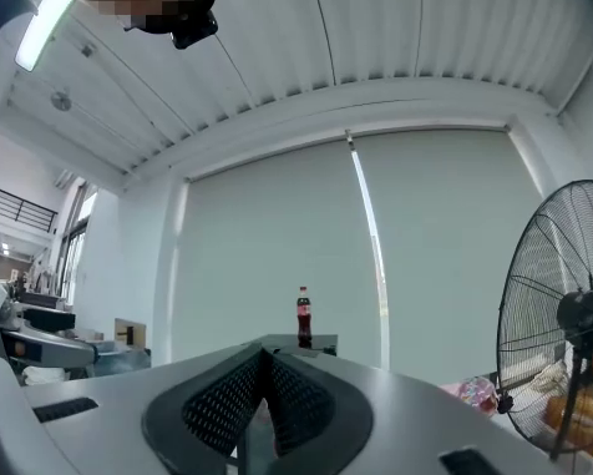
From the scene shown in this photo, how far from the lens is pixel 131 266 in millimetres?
1444

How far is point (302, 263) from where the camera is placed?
1.30 m

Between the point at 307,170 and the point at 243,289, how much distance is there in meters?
1.08

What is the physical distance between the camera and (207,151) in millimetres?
1655

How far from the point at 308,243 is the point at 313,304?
1.379 ft

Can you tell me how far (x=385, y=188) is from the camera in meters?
1.34

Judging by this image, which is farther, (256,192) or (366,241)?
(256,192)

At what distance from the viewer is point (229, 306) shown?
130.6 centimetres

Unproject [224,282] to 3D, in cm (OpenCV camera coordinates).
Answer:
(-55.8, 35.2, 137.8)

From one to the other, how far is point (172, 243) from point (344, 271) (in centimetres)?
154.0

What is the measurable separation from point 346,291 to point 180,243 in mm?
1542

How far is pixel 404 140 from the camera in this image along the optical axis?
1.44 m

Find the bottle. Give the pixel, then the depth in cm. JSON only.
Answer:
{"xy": [303, 316], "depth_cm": 76.4}

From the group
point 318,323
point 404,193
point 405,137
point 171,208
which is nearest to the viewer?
point 318,323

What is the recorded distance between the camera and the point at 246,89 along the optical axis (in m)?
1.35

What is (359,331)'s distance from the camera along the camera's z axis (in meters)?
1.09

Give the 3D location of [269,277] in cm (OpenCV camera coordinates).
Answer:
(-18.8, 28.6, 131.7)

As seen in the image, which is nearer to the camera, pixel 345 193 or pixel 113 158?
pixel 345 193
